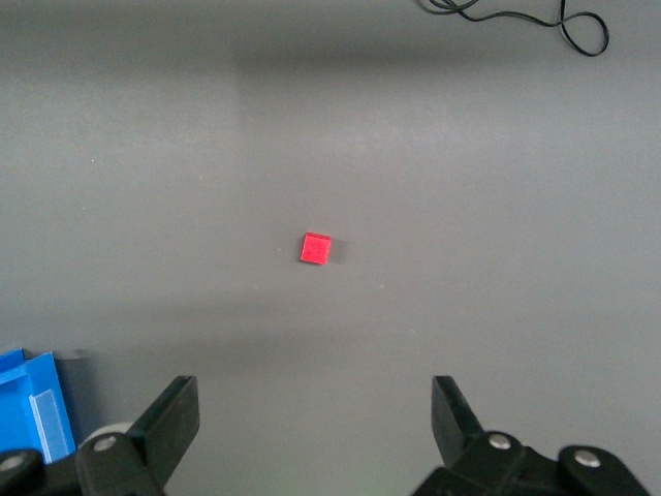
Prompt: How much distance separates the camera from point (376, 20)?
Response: 54.9cm

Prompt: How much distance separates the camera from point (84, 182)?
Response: 56.9cm

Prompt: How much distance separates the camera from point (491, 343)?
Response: 62.7cm

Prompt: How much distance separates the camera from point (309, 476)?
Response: 65.4cm

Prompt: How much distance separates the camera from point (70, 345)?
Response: 60.5cm

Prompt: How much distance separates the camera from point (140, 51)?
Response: 54.5cm

